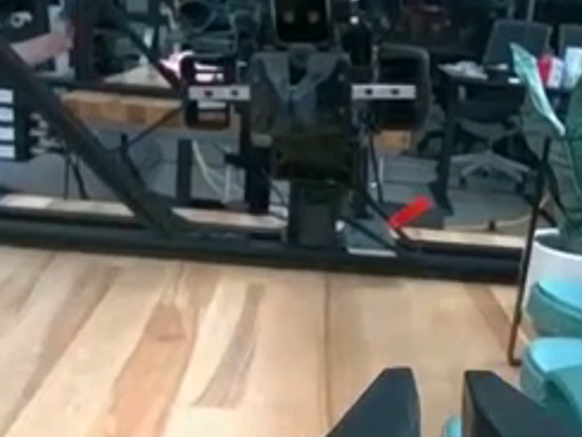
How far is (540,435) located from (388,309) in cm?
60.4

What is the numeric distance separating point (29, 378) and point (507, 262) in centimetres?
47.5

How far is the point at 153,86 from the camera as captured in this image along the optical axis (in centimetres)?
192.6

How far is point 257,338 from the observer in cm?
60.1

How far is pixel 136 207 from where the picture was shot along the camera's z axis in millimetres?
764

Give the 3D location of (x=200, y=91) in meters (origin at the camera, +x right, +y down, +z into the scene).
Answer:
(-0.068, -0.098, 0.621)

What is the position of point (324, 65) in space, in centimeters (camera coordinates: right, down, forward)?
(2.6, -11.2, 57.8)

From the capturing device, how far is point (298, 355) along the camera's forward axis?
577mm

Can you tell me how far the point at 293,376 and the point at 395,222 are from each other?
0.310m

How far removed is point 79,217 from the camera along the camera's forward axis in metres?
0.813

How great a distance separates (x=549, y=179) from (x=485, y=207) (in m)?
3.924

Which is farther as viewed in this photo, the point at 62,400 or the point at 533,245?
the point at 533,245

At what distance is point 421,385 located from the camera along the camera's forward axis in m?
0.540

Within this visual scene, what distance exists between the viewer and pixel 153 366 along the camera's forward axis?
547 mm

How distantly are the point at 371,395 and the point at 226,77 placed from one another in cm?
54.8

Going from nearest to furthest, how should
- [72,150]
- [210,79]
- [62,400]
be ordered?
1. [62,400]
2. [210,79]
3. [72,150]

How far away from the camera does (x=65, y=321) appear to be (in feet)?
2.001

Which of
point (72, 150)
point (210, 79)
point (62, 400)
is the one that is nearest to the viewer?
point (62, 400)

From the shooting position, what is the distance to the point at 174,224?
2.536 feet

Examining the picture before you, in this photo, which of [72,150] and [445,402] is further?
[72,150]

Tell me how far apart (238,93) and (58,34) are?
1707mm

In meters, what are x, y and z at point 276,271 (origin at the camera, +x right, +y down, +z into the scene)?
(-0.012, 0.052, 0.751)
